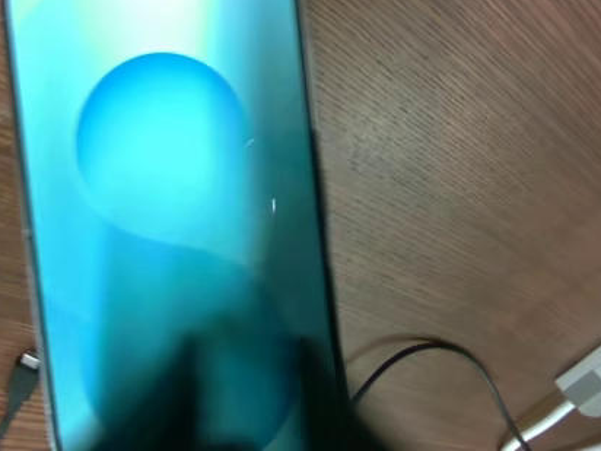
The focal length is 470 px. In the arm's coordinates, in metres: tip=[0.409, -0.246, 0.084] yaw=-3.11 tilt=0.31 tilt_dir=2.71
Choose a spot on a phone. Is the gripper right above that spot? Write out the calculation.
Phone: pixel (171, 187)
Spot straight below the gripper: (240, 326)
Error right in the picture ≈ -0.010 m
Error up in the picture ≈ 0.024 m
Picture right, in the arm's axes = (cos(yaw), sin(yaw)) = (cos(-3.11), sin(-3.11)) = (-1.000, -0.032)
Picture up, in the arm's axes = (-sin(yaw), cos(yaw)) = (0.032, -1.000)
Move = error right * picture right + error up * picture up = -0.010 * (-1.000, -0.032) + 0.024 * (0.032, -1.000) = (0.011, -0.024) m
New position = tip + move = (0.409, -0.246) + (0.011, -0.024) = (0.420, -0.270) m
Distance to move = sqrt(0.011^2 + (-0.024)^2) = 0.026 m
Lined up (within 0.02 m)? 0.026 >= 0.02, so no
